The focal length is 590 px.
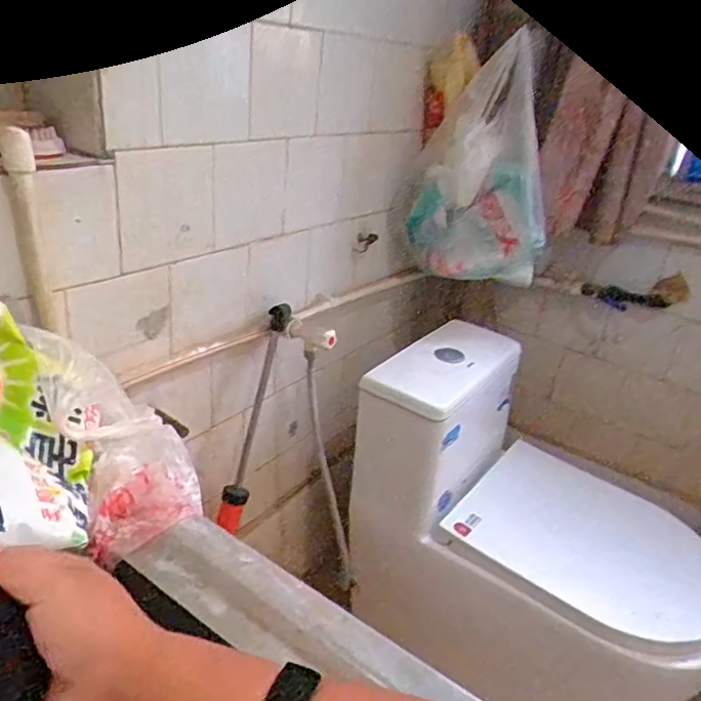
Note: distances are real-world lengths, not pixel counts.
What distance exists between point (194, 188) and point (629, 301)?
841mm

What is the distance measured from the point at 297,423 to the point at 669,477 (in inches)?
32.68

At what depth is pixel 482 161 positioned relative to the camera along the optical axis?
0.949 meters

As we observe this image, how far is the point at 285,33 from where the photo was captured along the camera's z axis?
77.5cm

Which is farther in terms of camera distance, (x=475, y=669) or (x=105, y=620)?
(x=475, y=669)

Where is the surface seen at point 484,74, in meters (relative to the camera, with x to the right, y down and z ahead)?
(0.205, -0.423, 0.909)

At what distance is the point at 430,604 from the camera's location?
112.1 cm

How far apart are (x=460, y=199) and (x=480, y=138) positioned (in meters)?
0.100

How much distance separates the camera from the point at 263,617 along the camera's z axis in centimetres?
45.0

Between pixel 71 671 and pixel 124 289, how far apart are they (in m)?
0.500

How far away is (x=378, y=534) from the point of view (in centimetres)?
111.8

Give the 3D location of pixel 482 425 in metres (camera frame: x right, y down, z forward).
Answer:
(0.240, 0.137, 1.082)

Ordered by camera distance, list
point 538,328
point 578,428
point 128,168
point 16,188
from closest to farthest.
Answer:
point 16,188 < point 128,168 < point 538,328 < point 578,428

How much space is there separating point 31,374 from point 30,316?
0.143 meters

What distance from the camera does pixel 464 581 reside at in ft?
3.381

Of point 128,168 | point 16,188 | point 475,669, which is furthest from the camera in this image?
point 475,669

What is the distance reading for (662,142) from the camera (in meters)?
0.848

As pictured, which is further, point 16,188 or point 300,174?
point 300,174

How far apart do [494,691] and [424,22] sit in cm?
119.8

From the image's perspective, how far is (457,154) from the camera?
964 mm

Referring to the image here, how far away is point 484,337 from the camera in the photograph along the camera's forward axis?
3.538 ft

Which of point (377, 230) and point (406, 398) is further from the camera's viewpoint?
point (377, 230)

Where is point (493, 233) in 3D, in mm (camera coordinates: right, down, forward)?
(240, -197, 998)
